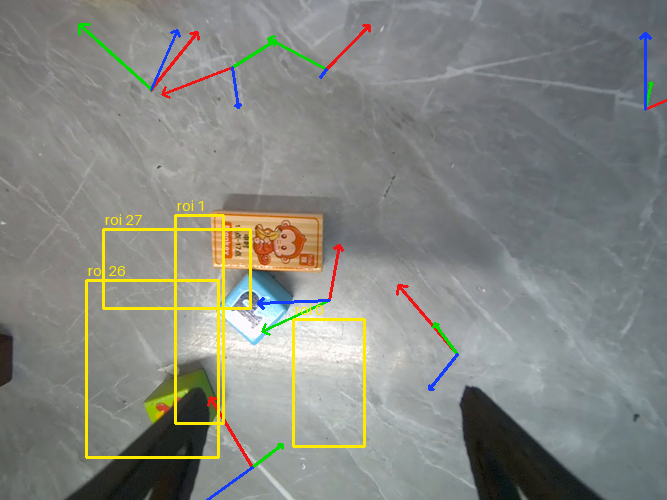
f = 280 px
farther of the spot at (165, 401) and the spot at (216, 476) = the spot at (216, 476)
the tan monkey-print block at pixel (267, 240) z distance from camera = 15.0 cm
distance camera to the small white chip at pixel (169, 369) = 18.1 cm
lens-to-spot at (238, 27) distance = 14.6 cm
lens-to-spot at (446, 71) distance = 14.7 cm
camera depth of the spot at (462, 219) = 16.0 cm
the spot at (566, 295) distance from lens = 16.5 cm
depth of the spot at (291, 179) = 15.9 cm
